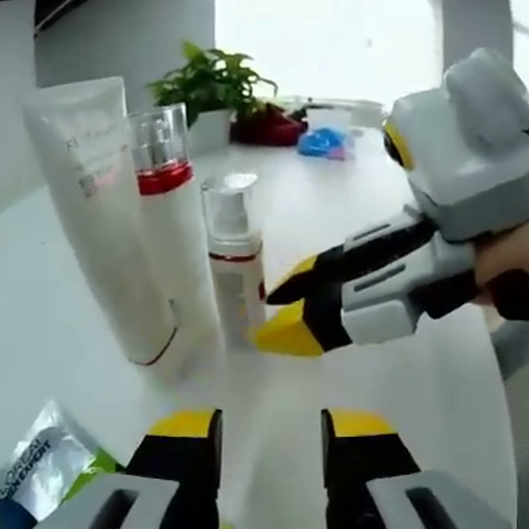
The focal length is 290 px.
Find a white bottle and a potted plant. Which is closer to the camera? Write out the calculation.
White bottle: at (232, 228), depth ~ 14.9 cm
Potted plant: at (214, 83), depth ~ 64.3 cm
Depths: 14.9 < 64.3
Answer: white bottle
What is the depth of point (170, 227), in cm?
15.5
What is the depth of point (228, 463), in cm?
14.3
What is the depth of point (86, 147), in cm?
9.1
